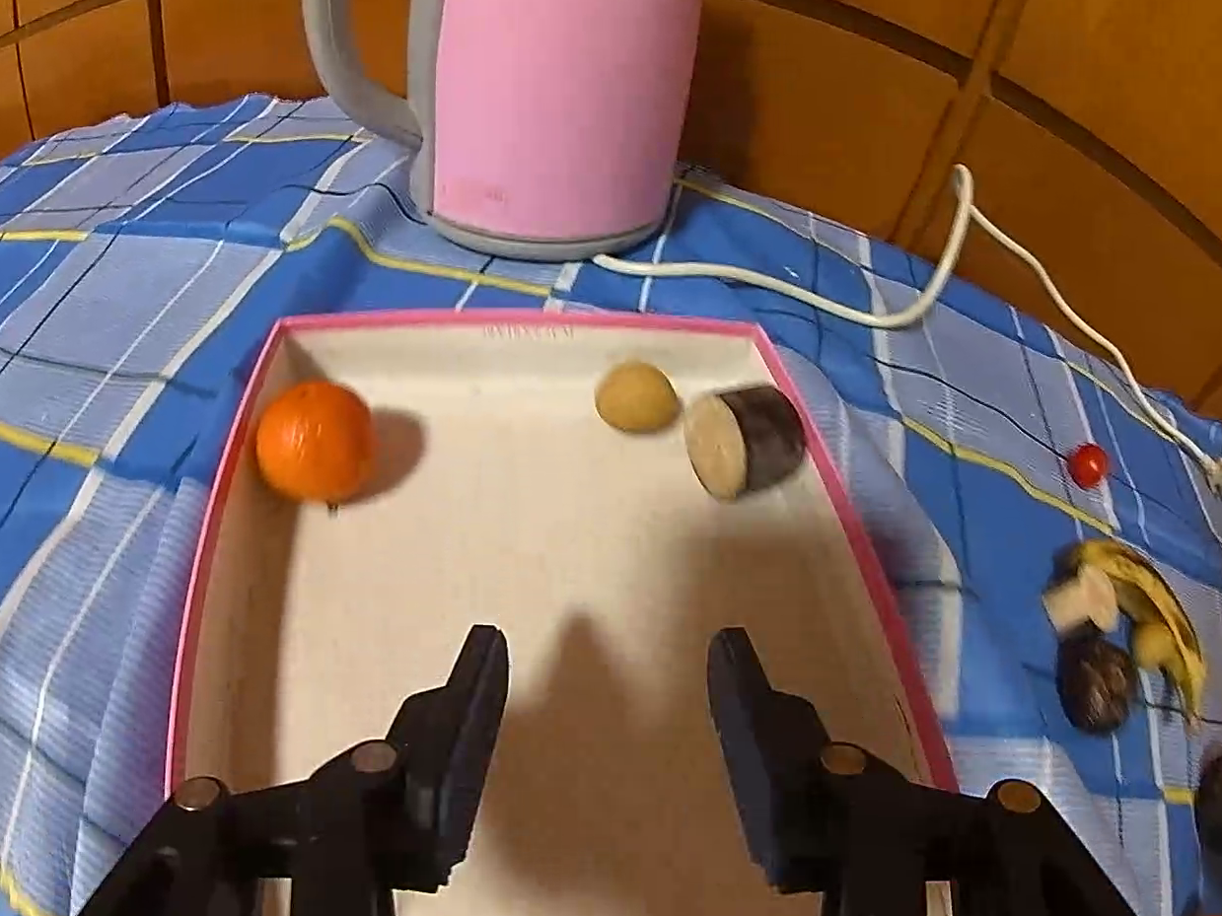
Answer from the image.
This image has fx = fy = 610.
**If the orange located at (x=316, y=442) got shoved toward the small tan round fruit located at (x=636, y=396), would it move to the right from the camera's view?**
yes

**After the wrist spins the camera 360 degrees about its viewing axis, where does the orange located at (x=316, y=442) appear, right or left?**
left

